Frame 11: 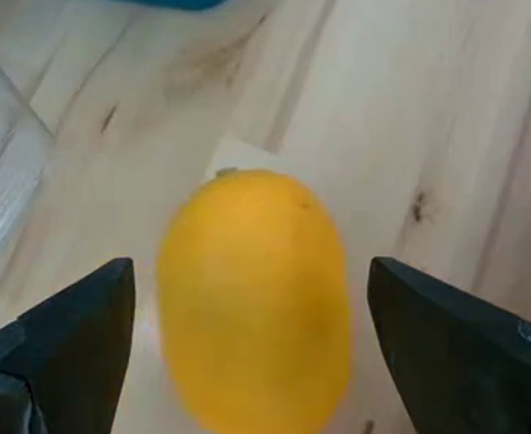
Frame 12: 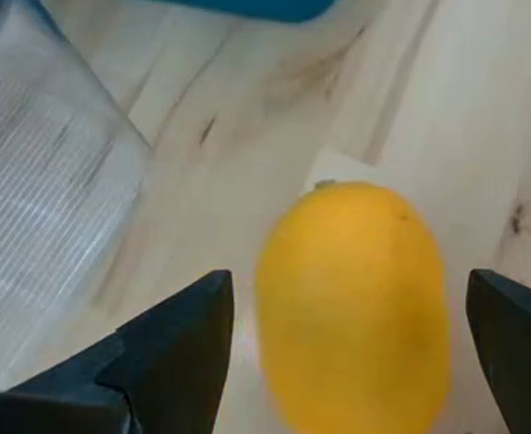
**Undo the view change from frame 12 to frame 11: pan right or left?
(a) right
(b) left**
b

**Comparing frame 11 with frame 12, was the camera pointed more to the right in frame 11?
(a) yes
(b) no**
a

